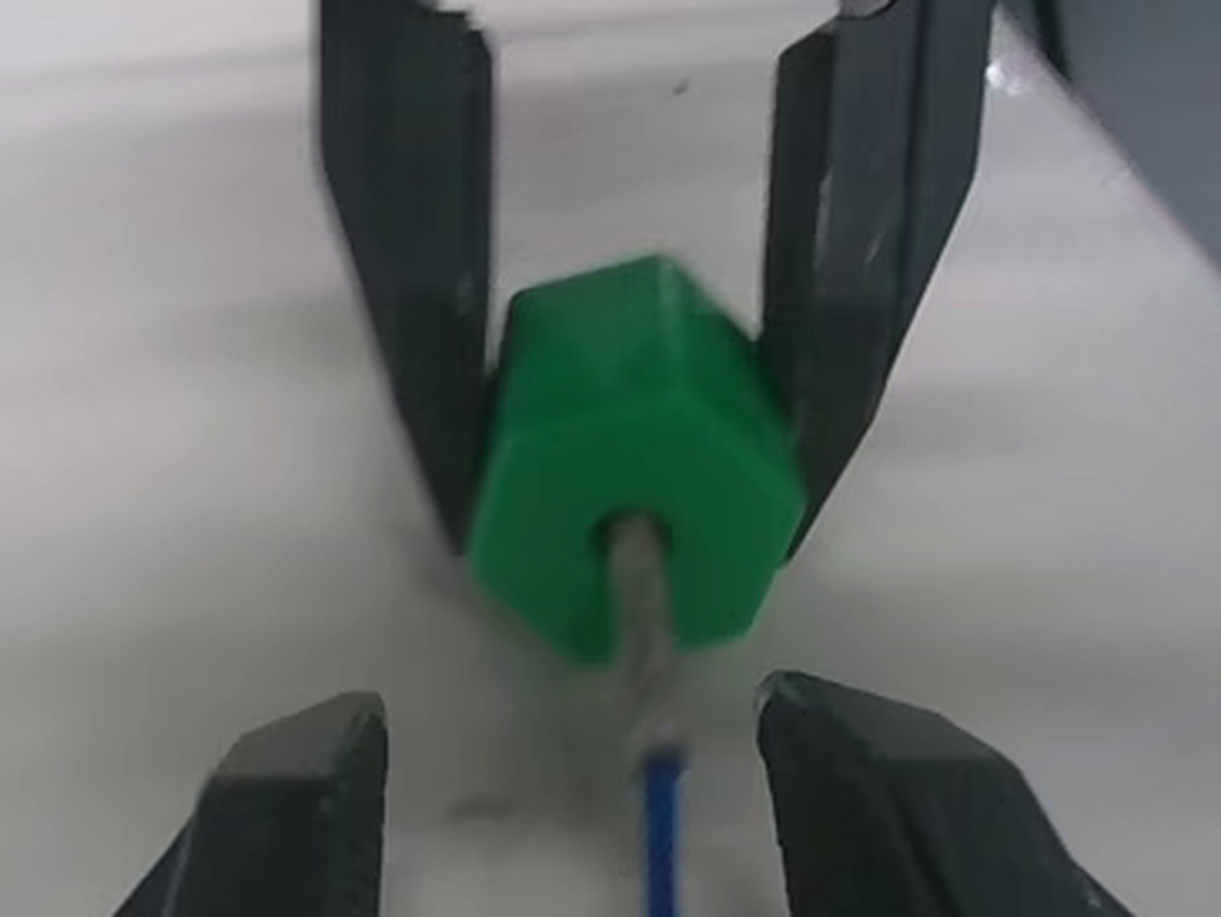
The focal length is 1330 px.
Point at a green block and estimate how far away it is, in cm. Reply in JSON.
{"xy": [633, 406], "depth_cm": 10.8}
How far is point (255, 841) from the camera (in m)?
0.073
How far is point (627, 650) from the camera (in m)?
0.115
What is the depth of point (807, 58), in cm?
11.4
